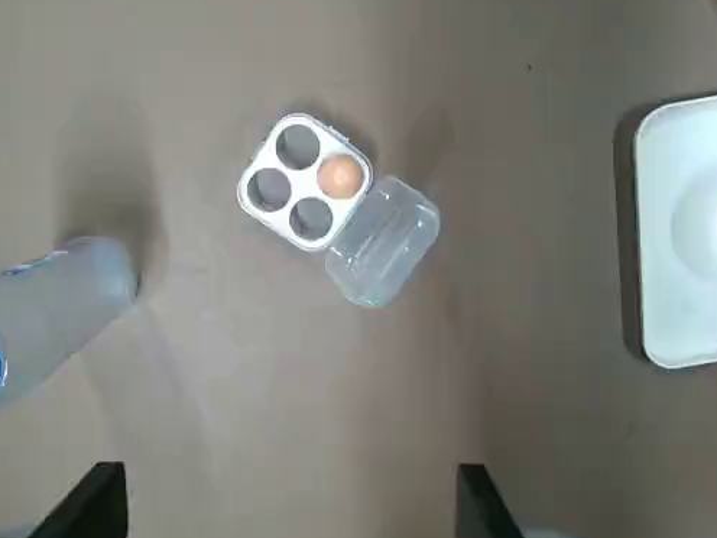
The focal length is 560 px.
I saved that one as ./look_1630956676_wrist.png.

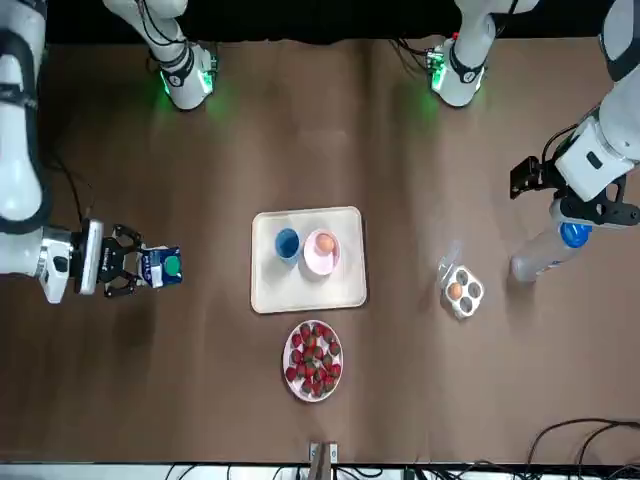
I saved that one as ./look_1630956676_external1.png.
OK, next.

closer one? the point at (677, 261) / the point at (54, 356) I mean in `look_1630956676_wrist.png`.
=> the point at (54, 356)
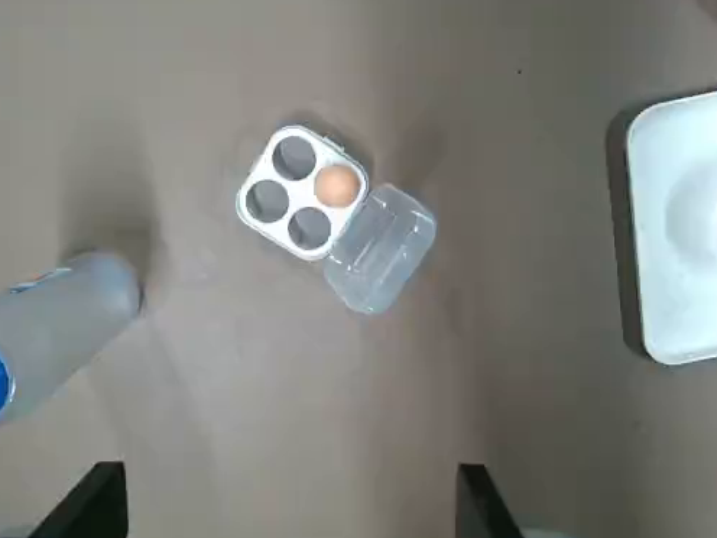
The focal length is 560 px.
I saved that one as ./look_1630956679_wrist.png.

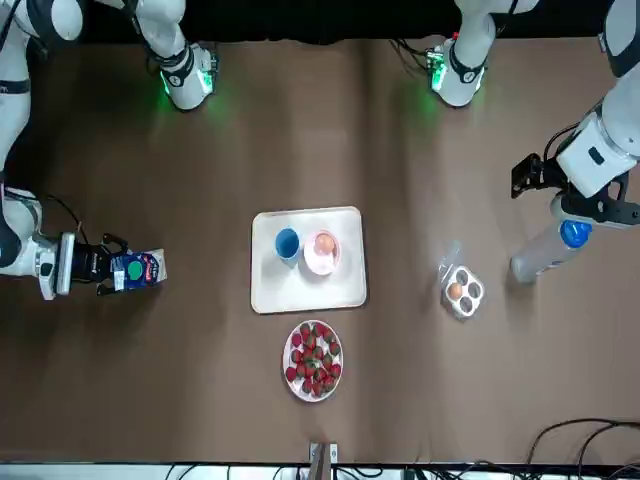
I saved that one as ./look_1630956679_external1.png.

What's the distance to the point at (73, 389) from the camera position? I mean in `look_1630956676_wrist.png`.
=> about 57.2 centimeters
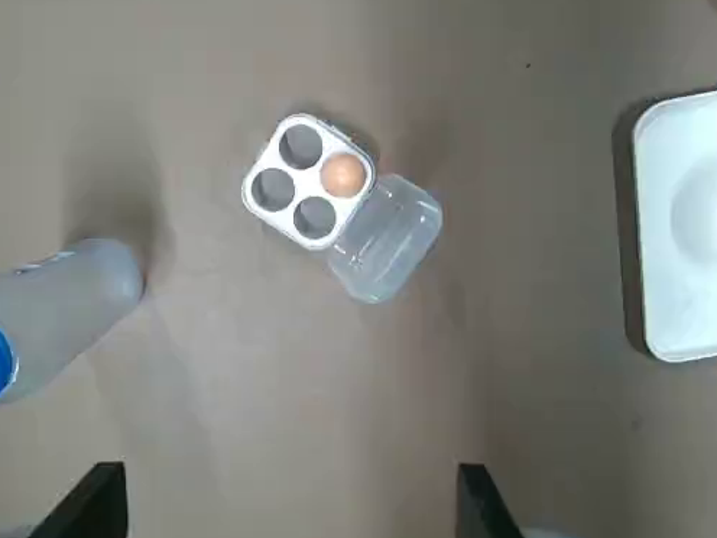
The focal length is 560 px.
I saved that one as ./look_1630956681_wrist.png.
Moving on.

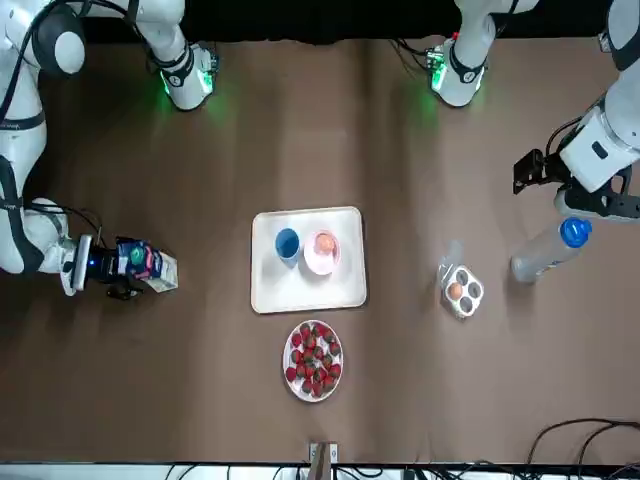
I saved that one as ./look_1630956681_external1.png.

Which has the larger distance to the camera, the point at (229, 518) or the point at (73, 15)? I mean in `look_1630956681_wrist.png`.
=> the point at (229, 518)
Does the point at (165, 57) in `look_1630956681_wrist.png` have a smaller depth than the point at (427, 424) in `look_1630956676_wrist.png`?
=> yes
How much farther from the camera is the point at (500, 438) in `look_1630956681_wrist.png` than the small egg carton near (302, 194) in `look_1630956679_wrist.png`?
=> 10.0 centimeters
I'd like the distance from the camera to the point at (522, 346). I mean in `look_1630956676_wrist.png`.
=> about 59.4 centimeters
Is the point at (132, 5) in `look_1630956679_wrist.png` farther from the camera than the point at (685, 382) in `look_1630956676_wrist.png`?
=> no
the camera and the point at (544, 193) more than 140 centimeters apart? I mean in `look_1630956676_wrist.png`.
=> no
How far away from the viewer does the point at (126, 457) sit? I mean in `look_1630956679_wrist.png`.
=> about 59.2 centimeters
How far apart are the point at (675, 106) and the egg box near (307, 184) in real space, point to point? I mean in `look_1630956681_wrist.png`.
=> about 36.2 centimeters
